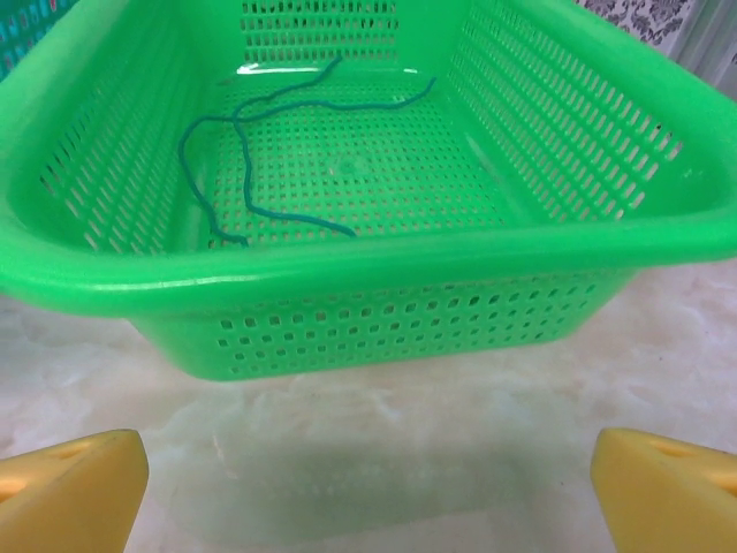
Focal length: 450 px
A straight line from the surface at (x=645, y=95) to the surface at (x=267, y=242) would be 192 millimeters long.
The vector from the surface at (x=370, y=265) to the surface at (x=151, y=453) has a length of 122 millimeters.
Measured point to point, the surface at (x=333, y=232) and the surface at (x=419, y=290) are 126 millimeters apart.
